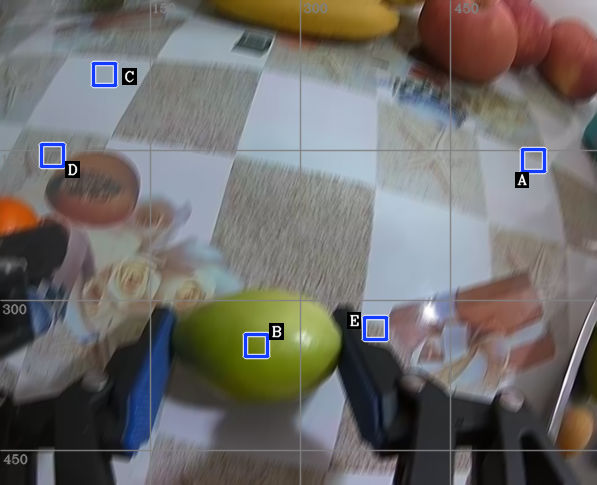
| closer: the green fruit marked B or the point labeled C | the green fruit marked B |
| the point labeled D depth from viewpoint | 6 inches |
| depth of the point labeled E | 5 inches |
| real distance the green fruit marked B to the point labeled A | 8 inches |
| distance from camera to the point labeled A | 8 inches |
